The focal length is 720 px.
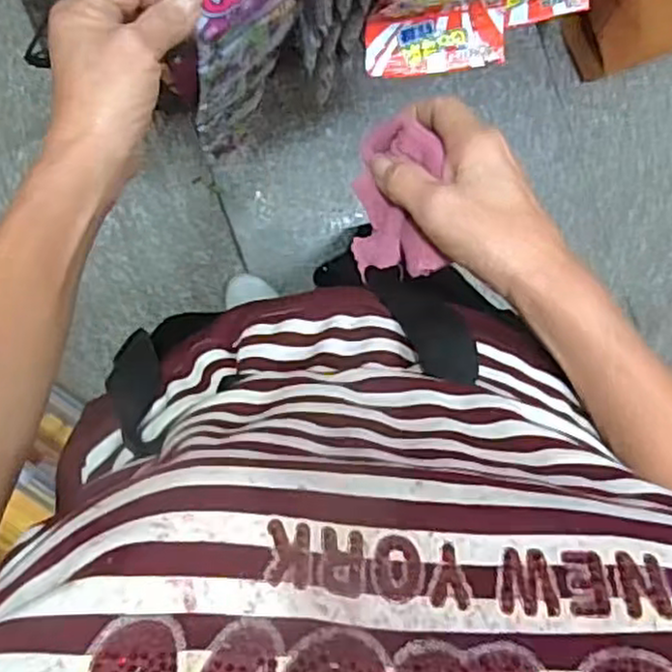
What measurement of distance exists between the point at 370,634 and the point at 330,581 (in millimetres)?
15

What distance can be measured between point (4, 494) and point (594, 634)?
231mm

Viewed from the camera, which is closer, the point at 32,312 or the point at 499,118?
the point at 32,312

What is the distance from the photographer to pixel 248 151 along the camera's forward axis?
1.197 metres

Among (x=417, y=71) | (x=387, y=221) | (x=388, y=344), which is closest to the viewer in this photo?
(x=388, y=344)

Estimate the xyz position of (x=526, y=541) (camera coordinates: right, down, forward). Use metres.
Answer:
(0.050, 0.054, 0.201)

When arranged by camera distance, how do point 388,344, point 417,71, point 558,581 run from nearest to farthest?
1. point 558,581
2. point 388,344
3. point 417,71

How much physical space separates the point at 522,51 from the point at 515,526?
1188 mm

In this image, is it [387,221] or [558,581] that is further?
[387,221]

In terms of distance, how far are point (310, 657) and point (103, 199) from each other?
25.3 cm

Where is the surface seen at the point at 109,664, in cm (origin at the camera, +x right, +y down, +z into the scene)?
(-5.1, 7.3, 16.6)

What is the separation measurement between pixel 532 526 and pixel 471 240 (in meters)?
0.202

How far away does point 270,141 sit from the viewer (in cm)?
119.8

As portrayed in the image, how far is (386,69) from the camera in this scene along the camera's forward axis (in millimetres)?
469

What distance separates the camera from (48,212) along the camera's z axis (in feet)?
1.073

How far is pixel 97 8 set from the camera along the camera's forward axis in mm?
352

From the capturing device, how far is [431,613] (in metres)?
0.186

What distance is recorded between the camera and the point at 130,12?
36.9 centimetres

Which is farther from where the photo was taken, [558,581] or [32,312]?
[32,312]

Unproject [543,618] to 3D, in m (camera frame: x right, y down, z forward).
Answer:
(0.051, 0.070, 0.189)

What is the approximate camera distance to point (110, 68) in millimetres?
345

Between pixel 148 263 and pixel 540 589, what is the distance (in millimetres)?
1105

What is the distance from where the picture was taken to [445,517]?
20.1 centimetres
